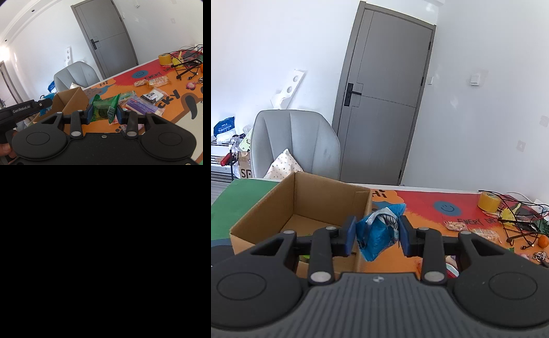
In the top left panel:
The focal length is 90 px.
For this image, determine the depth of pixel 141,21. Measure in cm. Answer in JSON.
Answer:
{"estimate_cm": 103.6}
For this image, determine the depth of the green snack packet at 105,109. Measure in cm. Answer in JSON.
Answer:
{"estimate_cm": 12.2}
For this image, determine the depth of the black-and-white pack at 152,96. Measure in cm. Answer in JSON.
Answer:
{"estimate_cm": 25.3}
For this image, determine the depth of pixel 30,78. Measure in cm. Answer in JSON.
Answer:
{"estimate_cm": 190.1}
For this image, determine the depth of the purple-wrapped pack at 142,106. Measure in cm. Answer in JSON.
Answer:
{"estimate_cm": 23.4}
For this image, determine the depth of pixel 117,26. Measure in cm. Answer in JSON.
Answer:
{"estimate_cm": 167.4}
